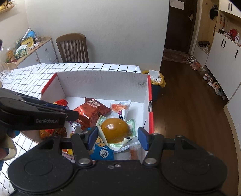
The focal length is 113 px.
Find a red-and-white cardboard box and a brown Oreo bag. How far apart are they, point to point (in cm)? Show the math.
Red-and-white cardboard box: pixel (102, 81), depth ~ 30.0 cm
Brown Oreo bag: pixel (90, 110), depth ~ 25.9 cm
Offset across the image ~ 8.0 cm
Depth offset = 30.0 - 25.9 = 4.1 cm
Straight-line distance = sqrt(offset across the image**2 + depth offset**2) = sqrt(8.0**2 + 4.1**2) = 9.0 cm
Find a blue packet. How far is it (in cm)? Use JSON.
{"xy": [104, 152], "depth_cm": 21.0}
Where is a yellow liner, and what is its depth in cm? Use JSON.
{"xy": [162, 82], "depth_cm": 107.8}
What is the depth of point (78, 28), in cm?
91.4
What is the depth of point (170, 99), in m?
1.302
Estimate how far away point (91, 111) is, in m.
0.259
